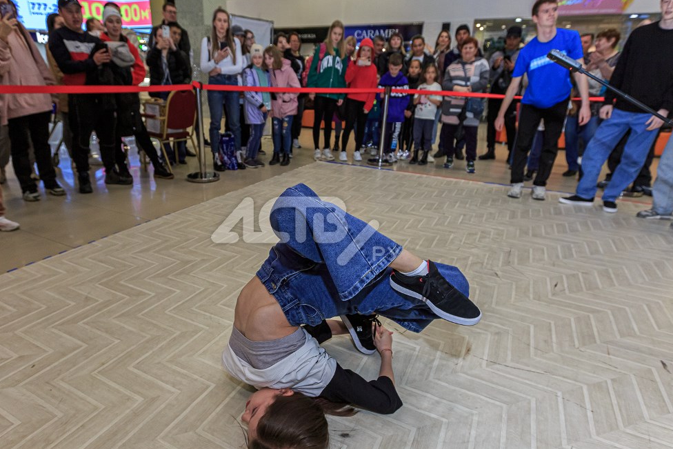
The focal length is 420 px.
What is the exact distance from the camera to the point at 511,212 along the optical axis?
4309 mm

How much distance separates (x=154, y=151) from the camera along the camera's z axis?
510cm

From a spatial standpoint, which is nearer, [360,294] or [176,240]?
[360,294]

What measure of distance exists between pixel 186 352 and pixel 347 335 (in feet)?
2.71

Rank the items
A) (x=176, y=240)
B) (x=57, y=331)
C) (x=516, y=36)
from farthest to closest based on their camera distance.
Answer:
(x=516, y=36) → (x=176, y=240) → (x=57, y=331)

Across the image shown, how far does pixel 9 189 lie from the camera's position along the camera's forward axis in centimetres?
426

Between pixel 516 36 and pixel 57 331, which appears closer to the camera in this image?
pixel 57 331

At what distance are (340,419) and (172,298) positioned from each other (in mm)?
1258

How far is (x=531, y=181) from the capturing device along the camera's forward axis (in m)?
5.79

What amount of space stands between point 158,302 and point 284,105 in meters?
4.12

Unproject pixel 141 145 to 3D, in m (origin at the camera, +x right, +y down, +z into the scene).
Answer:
(-2.47, -1.00, 5.10)

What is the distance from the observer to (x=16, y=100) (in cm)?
347

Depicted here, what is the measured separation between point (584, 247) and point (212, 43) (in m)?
4.57

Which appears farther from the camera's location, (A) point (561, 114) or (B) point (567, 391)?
(A) point (561, 114)

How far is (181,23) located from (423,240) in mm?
10802

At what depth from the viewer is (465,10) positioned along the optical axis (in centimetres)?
1188

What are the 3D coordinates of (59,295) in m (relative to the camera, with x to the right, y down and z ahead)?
(-1.62, 0.42, 2.33)

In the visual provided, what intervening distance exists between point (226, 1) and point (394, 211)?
36.1 ft

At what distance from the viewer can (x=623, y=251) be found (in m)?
3.48

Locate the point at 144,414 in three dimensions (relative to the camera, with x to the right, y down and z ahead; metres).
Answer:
(-0.75, 0.74, 1.57)

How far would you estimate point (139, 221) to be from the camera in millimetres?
3579

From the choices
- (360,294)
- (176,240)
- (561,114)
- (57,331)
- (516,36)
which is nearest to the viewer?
(360,294)

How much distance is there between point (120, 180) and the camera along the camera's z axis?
4.66 metres
